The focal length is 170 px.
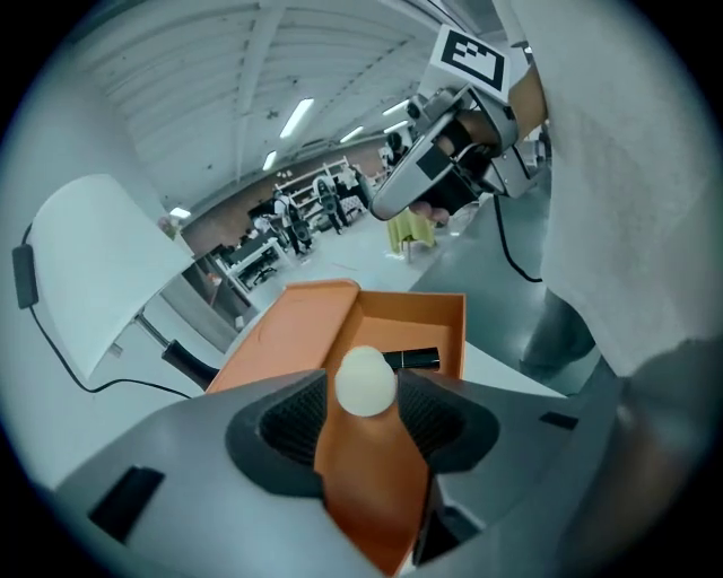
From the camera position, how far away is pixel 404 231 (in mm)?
1853

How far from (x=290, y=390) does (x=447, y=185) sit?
213 mm

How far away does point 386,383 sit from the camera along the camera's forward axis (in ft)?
0.309

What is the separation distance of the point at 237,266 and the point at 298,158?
3654 millimetres

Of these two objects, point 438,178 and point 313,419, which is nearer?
point 313,419

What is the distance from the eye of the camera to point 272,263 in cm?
388.3

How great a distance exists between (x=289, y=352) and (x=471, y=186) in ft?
0.878

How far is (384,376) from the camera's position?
97 mm

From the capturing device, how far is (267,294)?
1.335 metres

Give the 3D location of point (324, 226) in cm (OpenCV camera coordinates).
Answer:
(-106.3, -157.7, 435.3)

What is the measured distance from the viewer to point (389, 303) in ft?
0.695

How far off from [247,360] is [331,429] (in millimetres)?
125

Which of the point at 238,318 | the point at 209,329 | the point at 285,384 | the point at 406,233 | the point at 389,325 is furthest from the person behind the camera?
the point at 406,233

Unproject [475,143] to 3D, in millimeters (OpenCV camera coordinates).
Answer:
(93, -119, 103)

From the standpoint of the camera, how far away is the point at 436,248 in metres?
2.106

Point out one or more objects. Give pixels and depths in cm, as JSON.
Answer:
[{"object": "open box", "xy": [411, 320], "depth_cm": 21.3}]

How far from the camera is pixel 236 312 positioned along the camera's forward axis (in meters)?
1.156

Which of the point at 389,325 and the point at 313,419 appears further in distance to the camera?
the point at 389,325
